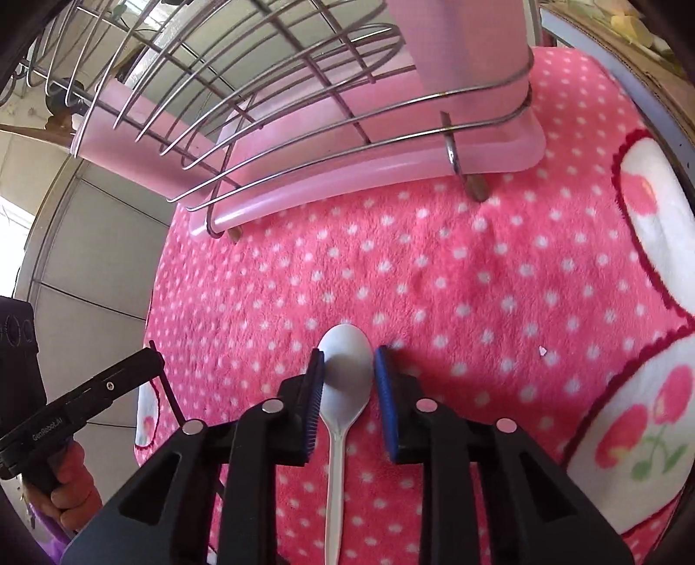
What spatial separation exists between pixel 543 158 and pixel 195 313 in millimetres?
288

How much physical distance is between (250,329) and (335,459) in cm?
10.2

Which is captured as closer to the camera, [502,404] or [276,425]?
[276,425]

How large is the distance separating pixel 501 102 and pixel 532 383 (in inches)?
4.71

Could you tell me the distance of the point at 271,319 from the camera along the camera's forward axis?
0.554 ft

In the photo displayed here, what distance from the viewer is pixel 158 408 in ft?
0.696

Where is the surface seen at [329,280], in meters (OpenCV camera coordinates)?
(-0.011, -0.003, 0.155)

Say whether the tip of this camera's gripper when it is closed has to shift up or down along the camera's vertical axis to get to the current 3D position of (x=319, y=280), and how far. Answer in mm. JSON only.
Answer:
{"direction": "up", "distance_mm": 40}

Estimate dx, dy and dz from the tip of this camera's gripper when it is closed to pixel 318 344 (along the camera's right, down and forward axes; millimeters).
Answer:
(-18, -4, 16)

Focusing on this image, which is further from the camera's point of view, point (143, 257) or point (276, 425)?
point (143, 257)

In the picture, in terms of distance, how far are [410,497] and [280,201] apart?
175 millimetres

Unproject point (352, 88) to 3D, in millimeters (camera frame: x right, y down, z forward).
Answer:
(3, -128, 138)

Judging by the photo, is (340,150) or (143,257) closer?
(340,150)

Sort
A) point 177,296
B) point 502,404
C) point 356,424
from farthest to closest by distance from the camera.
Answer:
point 177,296 → point 356,424 → point 502,404

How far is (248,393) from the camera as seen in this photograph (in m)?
0.160

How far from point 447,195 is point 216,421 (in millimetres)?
221

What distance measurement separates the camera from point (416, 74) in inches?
4.69

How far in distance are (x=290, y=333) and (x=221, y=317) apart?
0.075 m

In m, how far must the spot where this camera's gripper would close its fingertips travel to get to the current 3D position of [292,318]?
0.050

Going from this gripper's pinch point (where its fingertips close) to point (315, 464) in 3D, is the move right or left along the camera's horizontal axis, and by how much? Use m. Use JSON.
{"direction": "left", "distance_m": 0.019}

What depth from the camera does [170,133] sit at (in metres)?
0.134

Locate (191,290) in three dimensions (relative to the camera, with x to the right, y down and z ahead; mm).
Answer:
(-152, 4, 227)

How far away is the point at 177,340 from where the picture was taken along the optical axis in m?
0.216

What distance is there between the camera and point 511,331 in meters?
0.101

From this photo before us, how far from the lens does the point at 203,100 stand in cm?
68.2

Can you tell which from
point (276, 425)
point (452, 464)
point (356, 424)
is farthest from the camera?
point (356, 424)

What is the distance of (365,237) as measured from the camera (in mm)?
152
